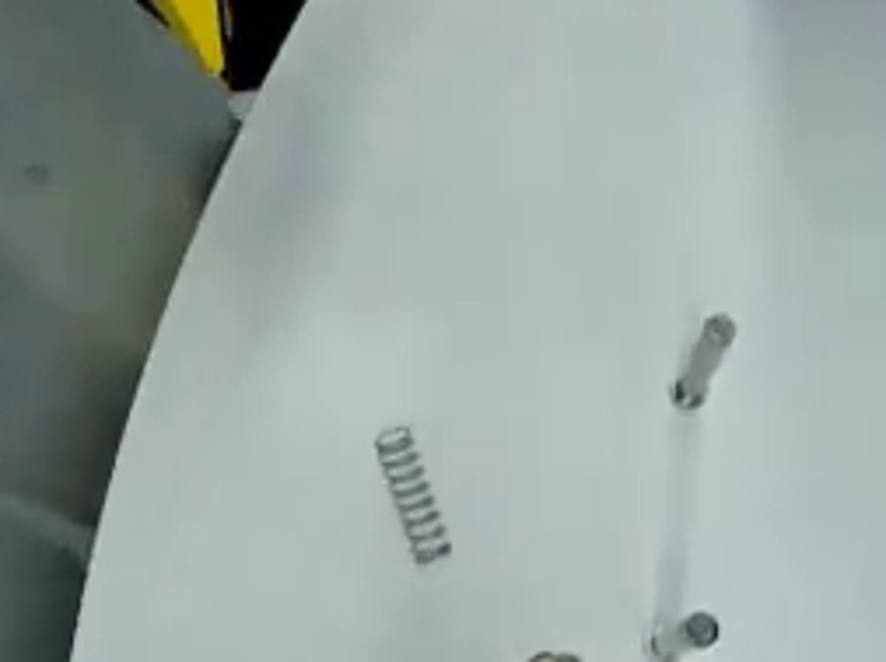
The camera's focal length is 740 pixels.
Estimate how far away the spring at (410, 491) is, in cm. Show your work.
Actual size ≈ 5.3 cm
Edges: (388, 429), (434, 558)
Apparent size = √((434 − 388)² + (558 − 429)²) = 137 px
Distance from the camera = focal length × actual size ÷ apparent size = 740 × 5.3 ÷ 137 = 28.6 cm
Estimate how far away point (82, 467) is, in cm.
30.7
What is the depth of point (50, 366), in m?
0.291
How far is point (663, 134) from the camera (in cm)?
35.7
